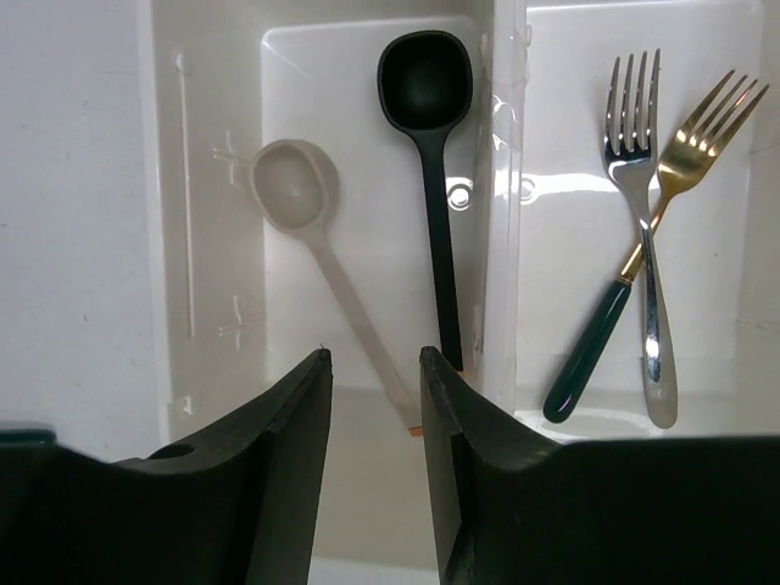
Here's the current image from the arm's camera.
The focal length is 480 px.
Is it false or true that the black spoon near [425, 85] lies on the side of the beige spoon near [300, 190] opposite the right?
False
Want the silver fork near [652, 316] closer to the image centre? Push it from which side, right or left?
Right
Which side of the frame, left or right, would you cut away to lose the silver fork near [652, 316] while keeping the black spoon near [425, 85]?
Right
Suppose the image is rotated 180 degrees. Which of the silver fork near [652, 316] or the black spoon near [425, 85] would end up nearer the top edge?
The silver fork
